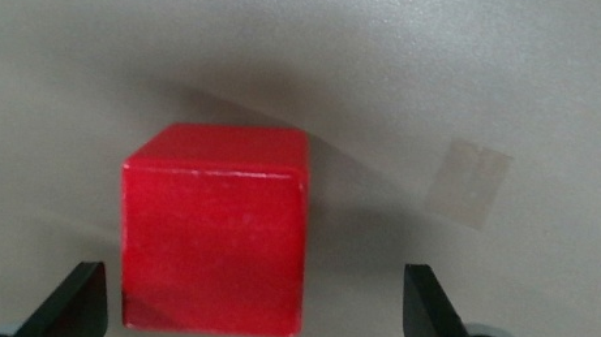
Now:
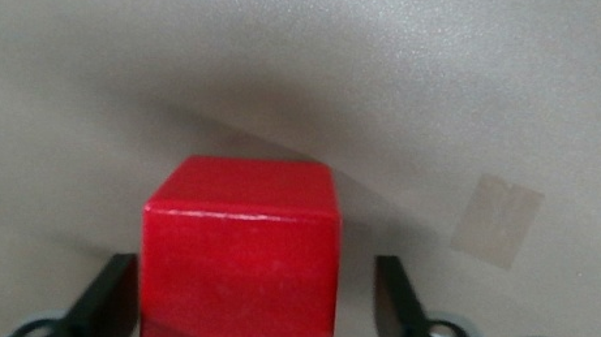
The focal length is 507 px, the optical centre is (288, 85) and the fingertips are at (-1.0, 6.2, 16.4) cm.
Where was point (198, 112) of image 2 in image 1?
[183, 83]
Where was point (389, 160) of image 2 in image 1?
[366, 127]
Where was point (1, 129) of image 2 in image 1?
out of view
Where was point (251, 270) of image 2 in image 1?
[223, 223]
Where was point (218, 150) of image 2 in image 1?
[201, 118]
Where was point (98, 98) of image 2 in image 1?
[86, 70]
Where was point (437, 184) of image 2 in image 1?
[410, 148]
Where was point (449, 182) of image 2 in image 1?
[422, 146]
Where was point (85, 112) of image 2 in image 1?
[73, 84]
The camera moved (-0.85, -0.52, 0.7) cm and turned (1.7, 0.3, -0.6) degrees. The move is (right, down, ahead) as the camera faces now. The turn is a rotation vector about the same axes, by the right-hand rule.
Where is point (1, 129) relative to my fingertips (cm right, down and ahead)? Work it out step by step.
In image 1: out of view, so can't triangulate
Depth by eye ≈ 17.1 cm
Right of the camera = (x - centre x) × depth / focal length = (1 - 288) × 17.1 / 507 = -9.7 cm
Down from the camera = (y - centre y) × depth / focal length = (129 - 85) × 17.1 / 507 = 1.5 cm
From the fingertips = (right, down, depth) - fingertips = (-9.7, 1.5, 17.1) - (-1.0, 6.2, 16.4) = (-8.7, -4.7, 0.7) cm
Between the fingers? no
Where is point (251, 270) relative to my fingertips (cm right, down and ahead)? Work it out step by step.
In image 1: (223, 223)
Lens distortion: small
With the camera's turn undone = (223, 223) rotated by (-1.7, -0.3, 0.6) degrees = (218, 239)
Parallax in x = 218 - 251 = -33 px
Pixels from centre = 218 - 288 = -70 px
Depth = (focal length × move right - pixels from centre × move ahead) / parallax = (507 × (-0.85) - (-70) × 0.7) / (-33) = (-430.95 - (-49)) / (-33) = -381.95 / (-33) = 11.6 cm
Right of the camera = (x - centre x) × depth / focal length = (251 - 288) × 11.6 / 507 = -0.8 cm
Down from the camera = (y - centre y) × depth / focal length = (270 - 85) × 11.6 / 507 = 4.2 cm
From the fingertips = (right, down, depth) - fingertips = (-0.8, 4.2, 11.6) - (-1.0, 6.2, 16.4) = (0.2, -2.0, -4.8) cm
Between the fingers? no
